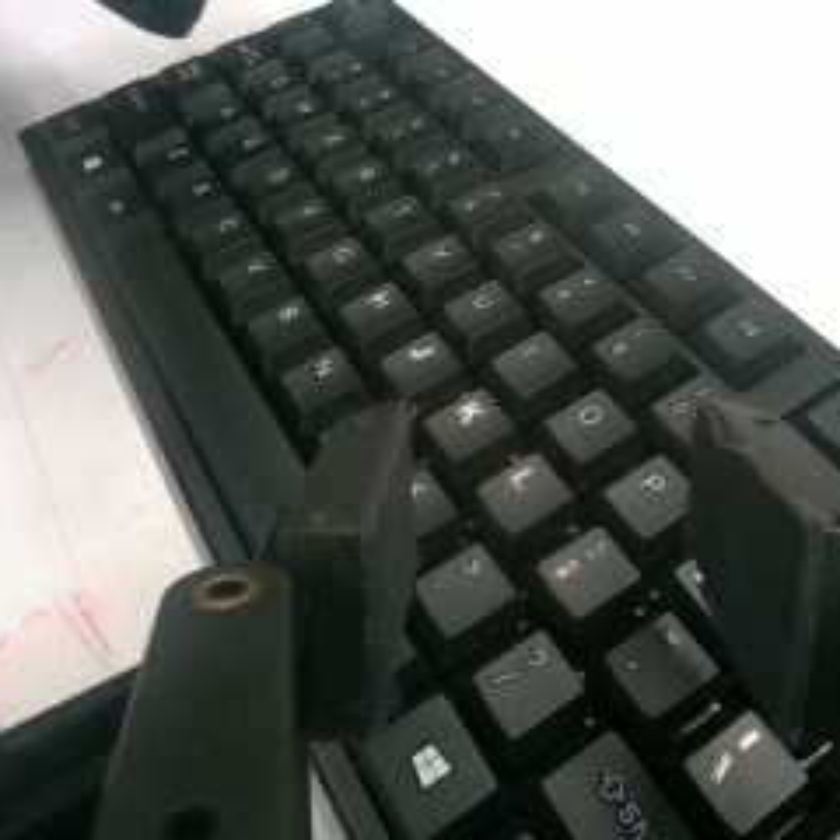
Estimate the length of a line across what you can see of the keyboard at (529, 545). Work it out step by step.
Real span ~ 13.1 cm
Edges: (331, 792), (746, 277)
Span in pixels = sqrt((746 - 331)**2 + (792 - 277)**2) = 661 px
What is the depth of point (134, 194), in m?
0.20
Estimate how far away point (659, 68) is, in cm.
25.3
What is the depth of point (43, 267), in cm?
21.4
